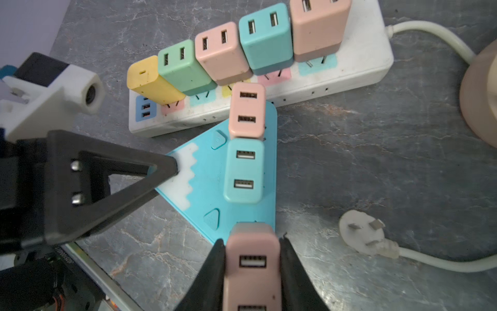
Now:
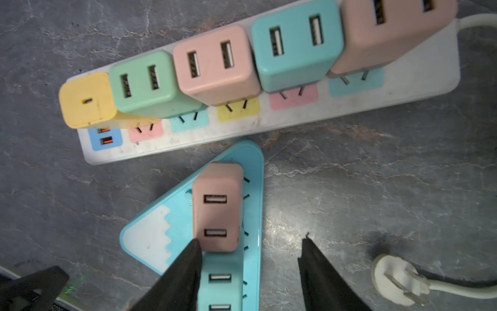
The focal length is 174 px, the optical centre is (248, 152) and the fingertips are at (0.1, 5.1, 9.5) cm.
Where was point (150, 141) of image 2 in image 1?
[174, 113]
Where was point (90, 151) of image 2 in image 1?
[134, 121]
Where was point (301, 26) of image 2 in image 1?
[265, 18]
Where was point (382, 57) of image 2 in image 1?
[324, 39]
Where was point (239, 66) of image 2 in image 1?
[230, 42]
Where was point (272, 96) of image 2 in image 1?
[259, 77]
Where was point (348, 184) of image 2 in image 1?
[322, 152]
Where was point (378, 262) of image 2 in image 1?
[343, 215]
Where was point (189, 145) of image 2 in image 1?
[200, 115]
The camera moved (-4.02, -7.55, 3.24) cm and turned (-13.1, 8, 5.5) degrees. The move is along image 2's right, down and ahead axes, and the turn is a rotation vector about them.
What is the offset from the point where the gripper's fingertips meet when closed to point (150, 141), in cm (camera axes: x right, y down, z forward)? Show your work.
Same point in image 1: (174, 113)
Lens distortion: small
Corrected for the turn = (174, 113) rotated by (13.1, -8, -5.5) degrees = (129, 73)
Disparity in y = 73 − 141 = -68 px
Pixels from centre = 73 − 152 = -79 px
Depth = (focal length × move down − pixels from centre × move ahead) ÷ disparity = (174 × (-7.55) − (-79) × 3.24) ÷ (-68) = (-1313.7 − (-255.96)) ÷ (-68) = -1057.74 ÷ (-68) = 15.6 cm
Right of the camera = (x − centre x) × depth ÷ focal length = (150 − 248) × 15.6 ÷ 174 = -8.8 cm
Down from the camera = (y − centre y) × depth ÷ focal length = (141 − 152) × 15.6 ÷ 174 = -1.0 cm
Offset = (right, down, depth) − fingertips = (-8.8, -1.0, 15.6) − (0.1, 5.1, 9.5) = (-8.9, -6.1, 6.1) cm
Between the fingers? no
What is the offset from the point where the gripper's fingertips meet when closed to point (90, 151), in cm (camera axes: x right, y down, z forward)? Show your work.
Same point in image 1: (134, 121)
Lens distortion: small
Corrected for the turn = (134, 121) rotated by (13.1, -8, -5.5) degrees = (80, 86)
Disparity in y = 86 − 151 = -65 px
Pixels from centre = 86 − 152 = -66 px
Depth = (focal length × move down − pixels from centre × move ahead) ÷ disparity = (174 × (-7.55) − (-66) × 3.24) ÷ (-65) = (-1313.7 − (-213.84)) ÷ (-65) = -1099.86 ÷ (-65) = 16.9 cm
Right of the camera = (x − centre x) × depth ÷ focal length = (90 − 248) × 16.9 ÷ 174 = -15.3 cm
Down from the camera = (y − centre y) × depth ÷ focal length = (151 − 152) × 16.9 ÷ 174 = -0.1 cm
Offset = (right, down, depth) − fingertips = (-15.3, -0.1, 16.9) − (0.1, 5.1, 9.5) = (-15.4, -5.2, 7.4) cm
Between the fingers? no
